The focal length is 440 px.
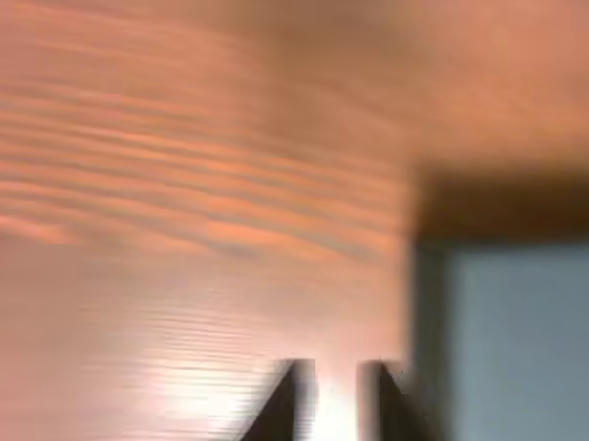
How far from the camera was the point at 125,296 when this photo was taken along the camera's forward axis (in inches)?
11.29

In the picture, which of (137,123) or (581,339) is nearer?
(581,339)

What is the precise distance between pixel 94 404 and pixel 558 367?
27.9 cm

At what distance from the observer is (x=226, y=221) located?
11.41 inches

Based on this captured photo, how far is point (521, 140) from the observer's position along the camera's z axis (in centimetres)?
30.1

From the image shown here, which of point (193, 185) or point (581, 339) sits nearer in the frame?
point (581, 339)

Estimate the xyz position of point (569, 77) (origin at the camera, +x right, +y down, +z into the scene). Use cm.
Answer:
(20.4, -10.7, 30.3)

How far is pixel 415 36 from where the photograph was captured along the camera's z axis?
296 millimetres

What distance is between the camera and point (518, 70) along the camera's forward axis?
0.300 metres

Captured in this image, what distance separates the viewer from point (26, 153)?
28.2cm

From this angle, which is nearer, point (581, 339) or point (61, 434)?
point (581, 339)

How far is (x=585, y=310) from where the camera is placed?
0.721 ft

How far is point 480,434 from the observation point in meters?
0.216

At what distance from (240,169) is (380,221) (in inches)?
3.92

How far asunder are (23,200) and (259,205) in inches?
5.60

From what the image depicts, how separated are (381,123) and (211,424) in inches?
9.09

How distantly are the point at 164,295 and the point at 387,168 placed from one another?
0.555ft

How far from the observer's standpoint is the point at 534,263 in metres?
0.218

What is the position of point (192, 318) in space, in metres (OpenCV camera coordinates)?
(-0.065, 0.064, 0.289)

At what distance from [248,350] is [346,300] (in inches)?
2.87

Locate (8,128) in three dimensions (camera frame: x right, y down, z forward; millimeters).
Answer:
(-171, -56, 282)
